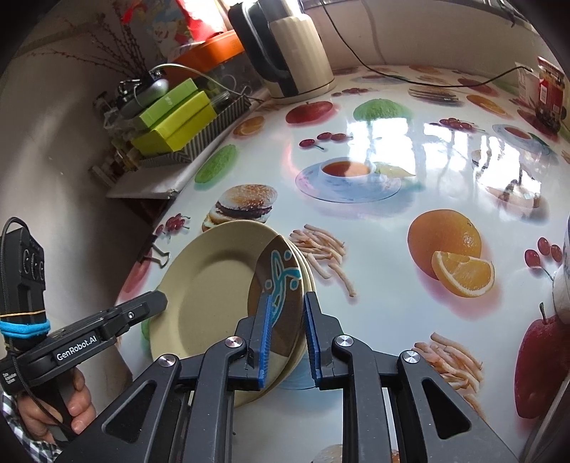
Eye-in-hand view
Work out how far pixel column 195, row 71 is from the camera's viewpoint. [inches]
~15.1 in.
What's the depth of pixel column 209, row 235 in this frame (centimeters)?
~18.1 cm.
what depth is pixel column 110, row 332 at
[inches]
~4.0 in.
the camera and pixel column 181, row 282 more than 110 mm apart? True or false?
True.
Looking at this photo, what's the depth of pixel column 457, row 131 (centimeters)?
~18.3 cm.
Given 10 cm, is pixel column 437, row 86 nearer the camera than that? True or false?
False.
